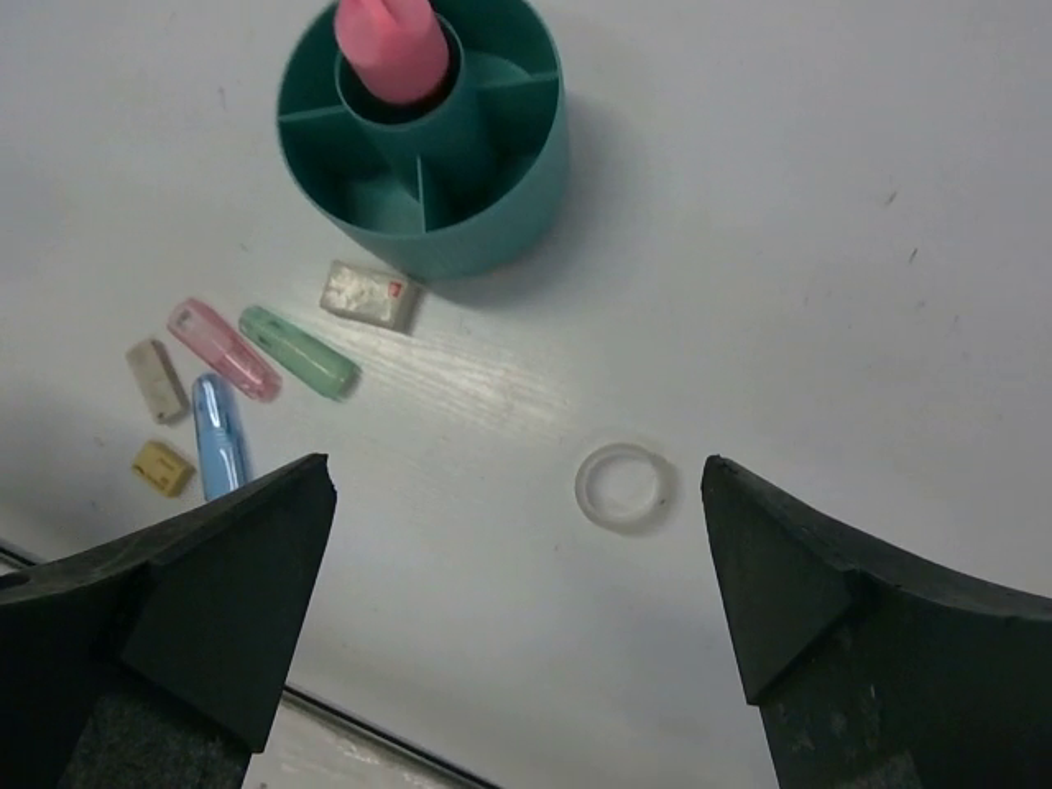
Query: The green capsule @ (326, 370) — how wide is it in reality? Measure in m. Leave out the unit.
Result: 0.024
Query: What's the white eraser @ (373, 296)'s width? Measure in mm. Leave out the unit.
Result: 32
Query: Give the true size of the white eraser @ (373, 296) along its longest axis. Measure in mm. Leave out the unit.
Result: 56
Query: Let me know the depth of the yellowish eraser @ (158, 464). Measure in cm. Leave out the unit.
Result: 40.2
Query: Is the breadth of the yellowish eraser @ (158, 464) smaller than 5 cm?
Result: yes
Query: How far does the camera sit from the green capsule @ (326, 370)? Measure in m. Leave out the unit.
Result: 0.394
